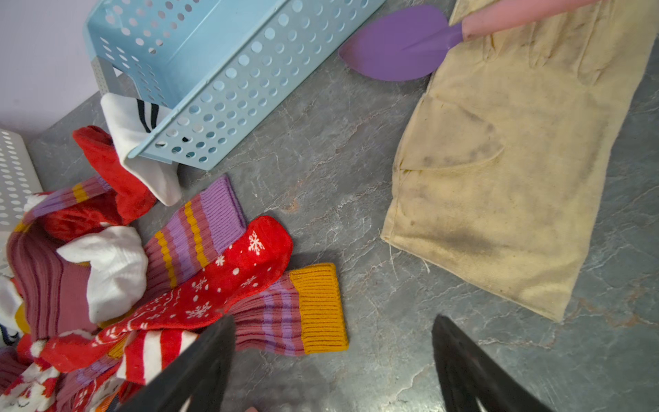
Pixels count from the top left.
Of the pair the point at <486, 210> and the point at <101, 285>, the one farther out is the point at <101, 285>.
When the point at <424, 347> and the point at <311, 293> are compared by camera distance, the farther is the point at <311, 293>.
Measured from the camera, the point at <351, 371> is 19.6 cm away.
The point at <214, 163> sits 26.9 cm from the camera.
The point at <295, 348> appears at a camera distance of 20.8 cm.
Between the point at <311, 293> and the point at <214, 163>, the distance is 17.8 cm.
